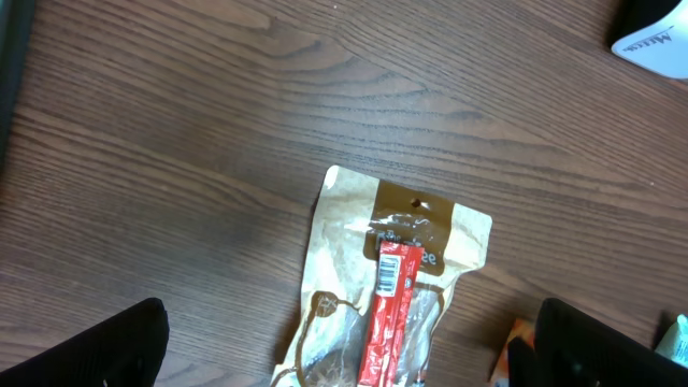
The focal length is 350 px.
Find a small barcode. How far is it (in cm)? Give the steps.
Pixel: (388, 270)
Endpoints: (385, 296), (390, 254)
Span in pixels = √((390 − 385)² + (296 − 254)²) = 42 px
Real span ≈ 3.3 cm
Distance from the camera = focal length × real span / span in pixels = 350 × 3.3 / 42 = 27.5 cm
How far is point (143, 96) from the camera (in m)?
0.25
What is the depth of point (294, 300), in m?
0.30
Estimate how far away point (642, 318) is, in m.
0.36
